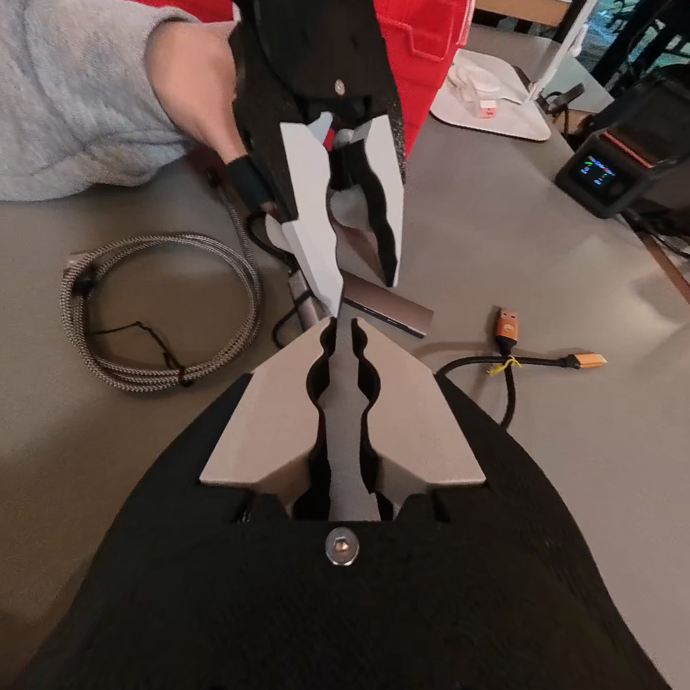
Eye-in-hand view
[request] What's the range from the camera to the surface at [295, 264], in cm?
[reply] 20 cm from the camera.
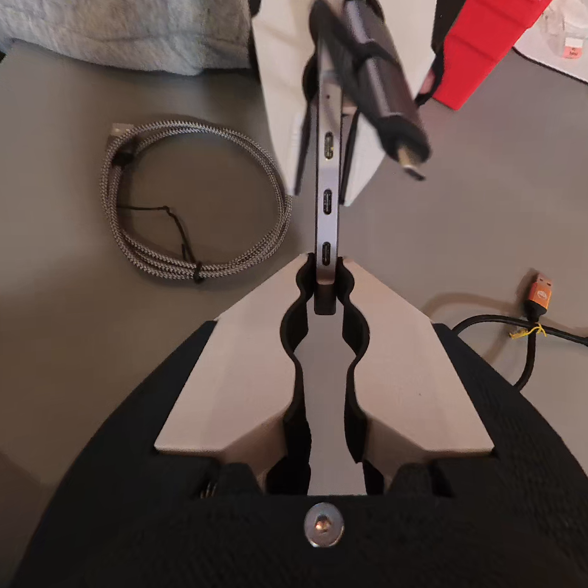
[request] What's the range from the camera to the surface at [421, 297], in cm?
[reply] 22 cm from the camera.
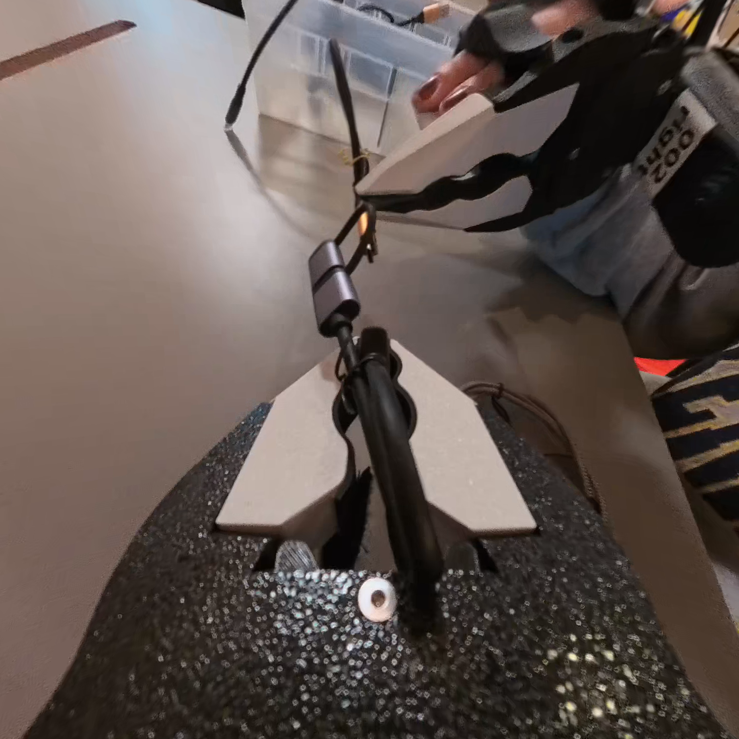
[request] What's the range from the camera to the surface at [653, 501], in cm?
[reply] 20 cm from the camera.
